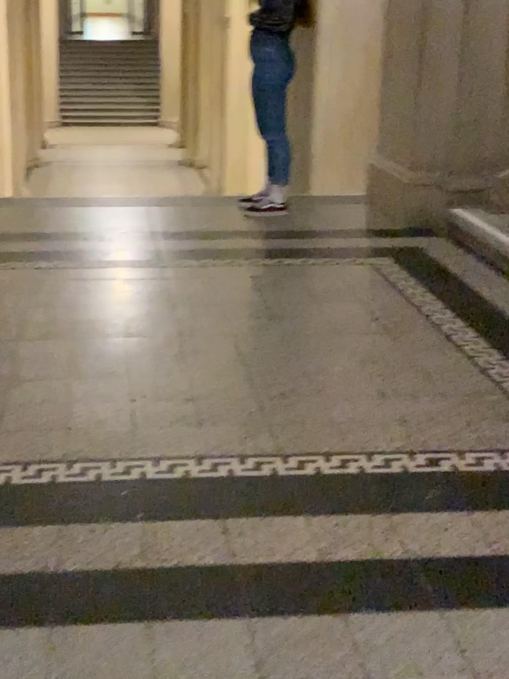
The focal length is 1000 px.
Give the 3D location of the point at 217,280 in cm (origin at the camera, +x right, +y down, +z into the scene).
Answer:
(-17, -27, 449)

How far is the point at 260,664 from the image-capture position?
6.55ft

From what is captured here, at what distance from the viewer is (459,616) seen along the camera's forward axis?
7.11 feet

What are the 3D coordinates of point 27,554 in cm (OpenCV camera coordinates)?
(-51, 49, 231)

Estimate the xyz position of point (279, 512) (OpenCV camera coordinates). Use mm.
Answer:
(58, 422, 2545)

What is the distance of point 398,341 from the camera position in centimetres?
378

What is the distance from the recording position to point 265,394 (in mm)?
3255

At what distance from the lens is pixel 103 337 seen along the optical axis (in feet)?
12.2

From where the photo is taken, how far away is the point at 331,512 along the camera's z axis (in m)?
2.55

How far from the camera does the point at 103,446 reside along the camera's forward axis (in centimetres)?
285

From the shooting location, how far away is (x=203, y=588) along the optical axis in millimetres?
2221

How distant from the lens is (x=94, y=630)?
2064mm
